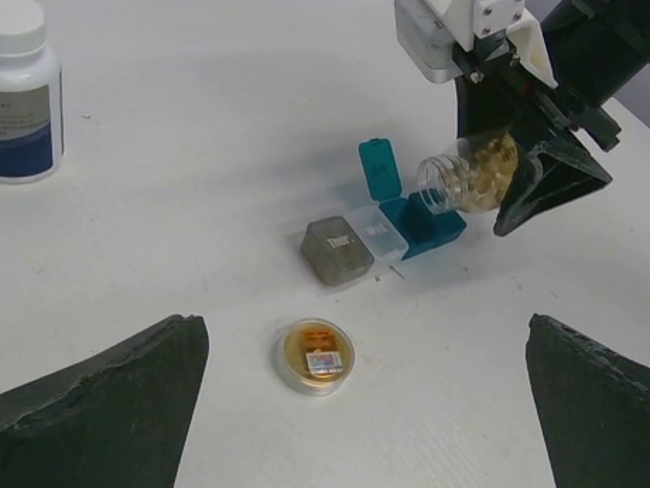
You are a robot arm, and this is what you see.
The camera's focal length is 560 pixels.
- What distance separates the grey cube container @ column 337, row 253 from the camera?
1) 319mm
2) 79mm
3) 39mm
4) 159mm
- 1
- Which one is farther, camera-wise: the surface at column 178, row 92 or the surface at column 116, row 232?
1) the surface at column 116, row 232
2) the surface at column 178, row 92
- 2
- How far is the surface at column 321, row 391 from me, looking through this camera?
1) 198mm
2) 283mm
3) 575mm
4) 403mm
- 2
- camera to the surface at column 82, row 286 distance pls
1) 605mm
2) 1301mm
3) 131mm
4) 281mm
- 4
